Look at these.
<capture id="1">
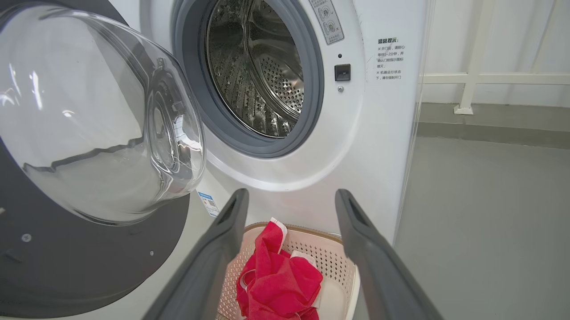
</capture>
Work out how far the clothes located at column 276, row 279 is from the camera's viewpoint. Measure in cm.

43.0 cm

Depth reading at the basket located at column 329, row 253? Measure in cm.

52.1 cm

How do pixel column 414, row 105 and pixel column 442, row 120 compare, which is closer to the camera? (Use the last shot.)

pixel column 414, row 105

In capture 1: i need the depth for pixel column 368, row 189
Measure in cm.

40.1 cm

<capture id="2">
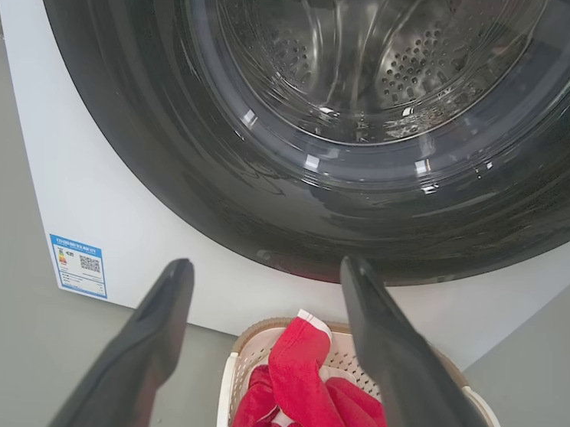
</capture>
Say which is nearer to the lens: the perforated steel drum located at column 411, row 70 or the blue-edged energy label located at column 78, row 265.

the perforated steel drum

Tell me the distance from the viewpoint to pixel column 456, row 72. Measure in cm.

33.8 cm

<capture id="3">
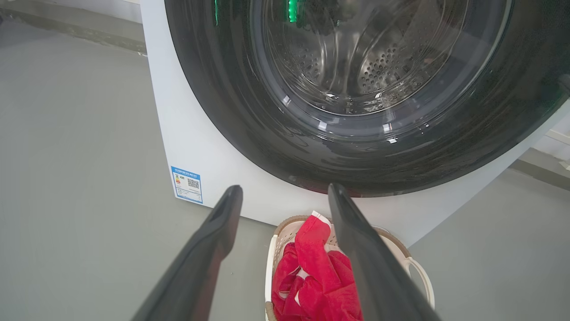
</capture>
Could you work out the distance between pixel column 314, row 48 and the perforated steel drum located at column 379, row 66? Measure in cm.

10.5 cm

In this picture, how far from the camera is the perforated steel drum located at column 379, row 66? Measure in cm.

33.0 cm

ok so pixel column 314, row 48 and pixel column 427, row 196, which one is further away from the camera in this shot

pixel column 427, row 196

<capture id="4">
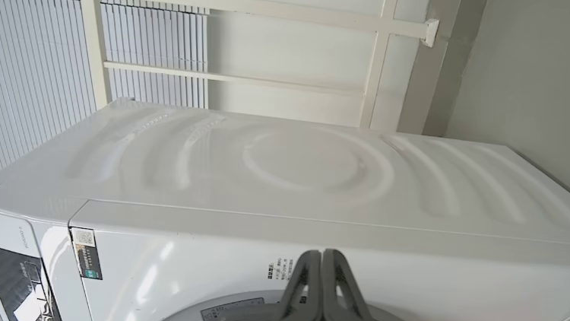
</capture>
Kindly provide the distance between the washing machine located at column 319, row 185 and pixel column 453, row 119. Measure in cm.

82.1 cm

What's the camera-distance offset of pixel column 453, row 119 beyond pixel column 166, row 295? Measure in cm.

74.6 cm

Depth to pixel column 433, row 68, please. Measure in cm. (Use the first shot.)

107.9 cm

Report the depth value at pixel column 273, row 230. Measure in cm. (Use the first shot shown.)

53.8 cm

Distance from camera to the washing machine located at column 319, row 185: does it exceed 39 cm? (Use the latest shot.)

yes

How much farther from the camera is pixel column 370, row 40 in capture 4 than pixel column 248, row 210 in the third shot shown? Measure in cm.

79.0 cm

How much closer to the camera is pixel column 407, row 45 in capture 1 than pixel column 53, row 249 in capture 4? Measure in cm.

16.8 cm

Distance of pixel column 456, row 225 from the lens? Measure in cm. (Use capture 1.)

64.2 cm

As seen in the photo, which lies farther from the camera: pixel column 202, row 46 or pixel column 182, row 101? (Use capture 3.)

pixel column 182, row 101

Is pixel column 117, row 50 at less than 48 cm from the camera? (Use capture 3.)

no

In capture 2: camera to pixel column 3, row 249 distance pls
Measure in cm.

60.2 cm

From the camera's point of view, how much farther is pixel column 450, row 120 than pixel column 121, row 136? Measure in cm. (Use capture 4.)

52.4 cm

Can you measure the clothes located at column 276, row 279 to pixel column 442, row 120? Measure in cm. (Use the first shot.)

108.5 cm

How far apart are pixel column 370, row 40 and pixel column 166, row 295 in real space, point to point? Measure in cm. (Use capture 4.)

116.0 cm

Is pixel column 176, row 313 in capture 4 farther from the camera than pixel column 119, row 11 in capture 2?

yes

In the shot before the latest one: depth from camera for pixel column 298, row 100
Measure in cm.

37.1 cm

